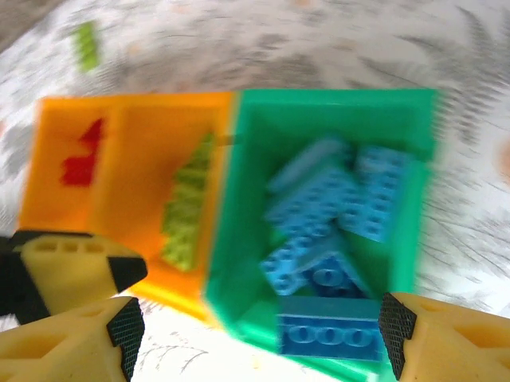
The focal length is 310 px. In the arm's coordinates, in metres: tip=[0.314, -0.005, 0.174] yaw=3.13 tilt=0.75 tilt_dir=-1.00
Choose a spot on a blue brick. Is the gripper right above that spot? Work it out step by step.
Blue brick: pixel (317, 326)
Going straight down, the gripper lands at: (344, 273)
Gap right in the image ≈ -0.014 m
Gap up in the image ≈ -0.030 m
Image right, in the arm's axes = (cos(yaw), sin(yaw)) = (cos(3.13), sin(3.13)) = (-1.000, 0.012)
Image up, in the arm's axes = (-sin(yaw), cos(yaw)) = (-0.012, -1.000)
Move = gap right * image right + gap up * image up = -0.014 * (-1.000, 0.012) + (-0.030) * (-0.012, -1.000) = (0.014, 0.030) m
Goal = tip + move = (0.314, -0.005) + (0.014, 0.030) = (0.328, 0.025) m
Distance to move = sqrt(0.014^2 + 0.030^2) = 0.033 m
Lined up (within 0.02 m)? 0.033 >= 0.02, so no
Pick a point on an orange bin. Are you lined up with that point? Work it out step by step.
Orange bin: pixel (151, 131)
Going straight down, the gripper lands at: (344, 273)
Gap right in the image ≈ -0.156 m
Gap up in the image ≈ 0.117 m
Image right, in the arm's axes = (cos(yaw), sin(yaw)) = (cos(3.13), sin(3.13)) = (-1.000, 0.012)
Image up, in the arm's axes = (-sin(yaw), cos(yaw)) = (-0.012, -1.000)
Move = gap right * image right + gap up * image up = -0.156 * (-1.000, 0.012) + 0.117 * (-0.012, -1.000) = (0.155, -0.119) m
Goal = tip + move = (0.314, -0.005) + (0.155, -0.119) = (0.469, -0.124) m
Distance to move = sqrt(0.155^2 + (-0.119)^2) = 0.195 m
Lined up (within 0.02 m)? 0.195 >= 0.02, so no
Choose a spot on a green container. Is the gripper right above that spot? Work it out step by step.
Green container: pixel (279, 121)
Going straight down, the gripper lands at: (344, 273)
Gap right in the image ≈ -0.037 m
Gap up in the image ≈ 0.105 m
Image right, in the arm's axes = (cos(yaw), sin(yaw)) = (cos(3.13), sin(3.13)) = (-1.000, 0.012)
Image up, in the arm's axes = (-sin(yaw), cos(yaw)) = (-0.012, -1.000)
Move = gap right * image right + gap up * image up = -0.037 * (-1.000, 0.012) + 0.105 * (-0.012, -1.000) = (0.036, -0.105) m
Goal = tip + move = (0.314, -0.005) + (0.036, -0.105) = (0.350, -0.110) m
Distance to move = sqrt(0.036^2 + (-0.105)^2) = 0.111 m
Lined up (within 0.02 m)? 0.111 >= 0.02, so no
